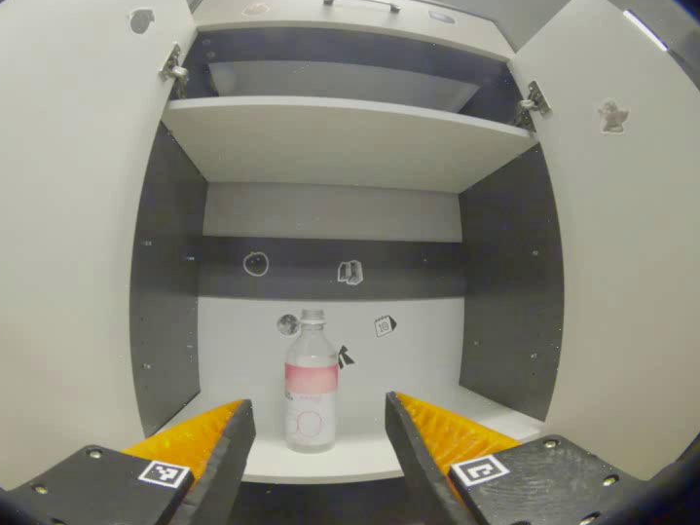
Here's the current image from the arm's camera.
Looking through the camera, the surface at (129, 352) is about 10 inches away.
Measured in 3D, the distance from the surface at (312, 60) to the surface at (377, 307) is 19 inches.
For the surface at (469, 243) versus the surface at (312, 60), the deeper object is the surface at (469, 243).
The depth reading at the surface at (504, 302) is 19 inches.
